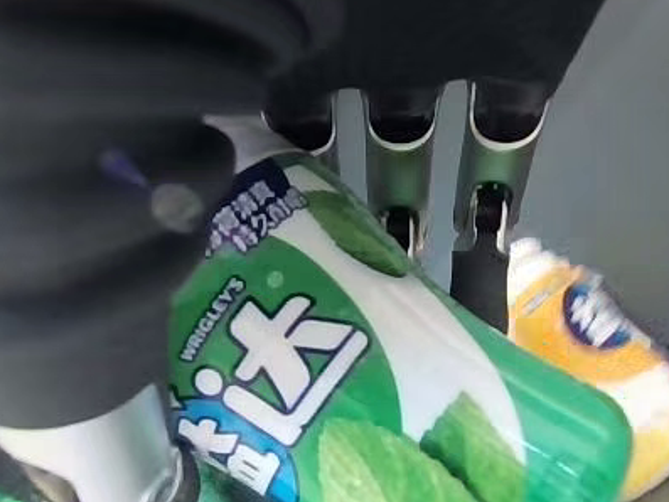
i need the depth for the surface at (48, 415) Close to 6 centimeters.
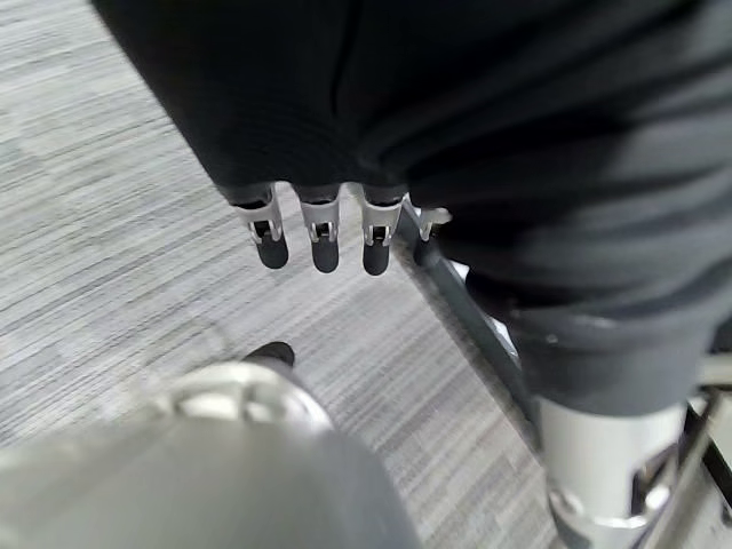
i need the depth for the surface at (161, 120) Close to 57 centimeters.
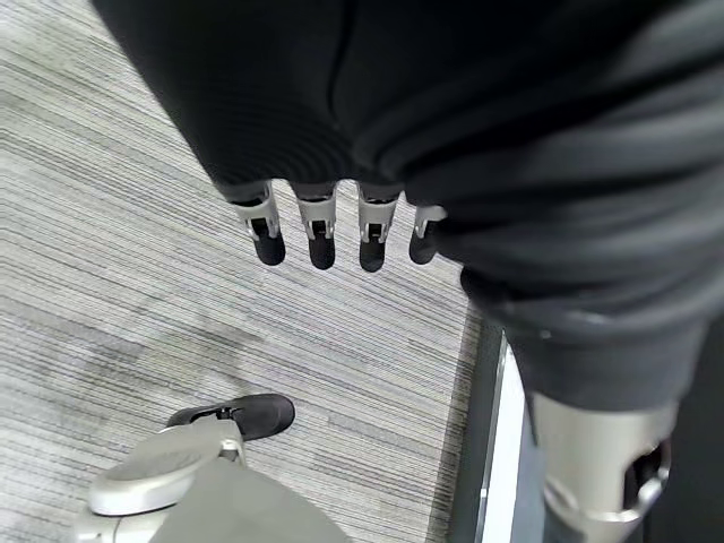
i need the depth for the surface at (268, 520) Close to 15 centimeters.
